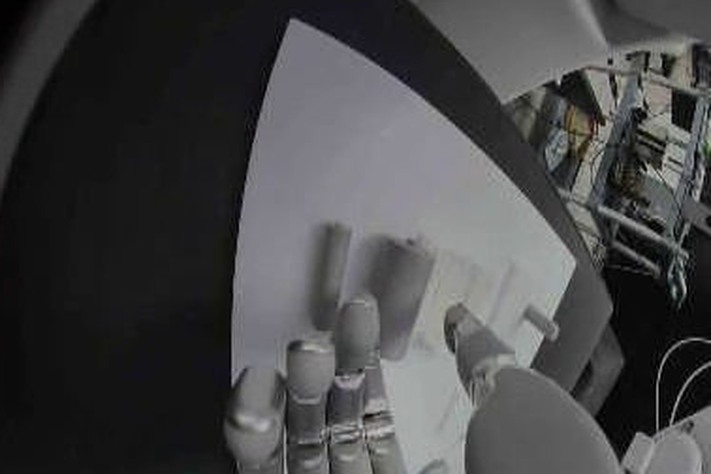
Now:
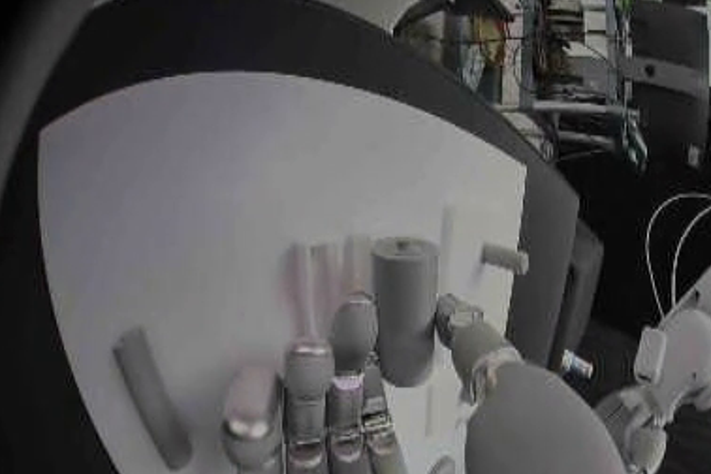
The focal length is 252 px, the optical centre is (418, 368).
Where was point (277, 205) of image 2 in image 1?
[416, 197]
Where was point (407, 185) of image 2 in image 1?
[493, 231]
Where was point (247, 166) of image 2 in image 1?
[409, 160]
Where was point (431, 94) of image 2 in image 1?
[527, 175]
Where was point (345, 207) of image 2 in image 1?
[453, 224]
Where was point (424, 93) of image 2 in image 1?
[523, 172]
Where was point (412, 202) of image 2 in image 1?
[493, 245]
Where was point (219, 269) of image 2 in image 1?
[367, 213]
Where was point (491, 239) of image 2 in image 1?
[534, 302]
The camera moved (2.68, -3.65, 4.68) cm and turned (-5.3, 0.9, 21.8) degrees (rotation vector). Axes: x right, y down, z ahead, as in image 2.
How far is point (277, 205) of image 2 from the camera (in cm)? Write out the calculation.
In image 1: (416, 197)
Lens distortion: too large to triangulate
Depth ≈ 9.9 cm
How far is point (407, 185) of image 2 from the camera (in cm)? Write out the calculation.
In image 1: (493, 231)
Lens distortion: too large to triangulate
Depth ≈ 15.0 cm
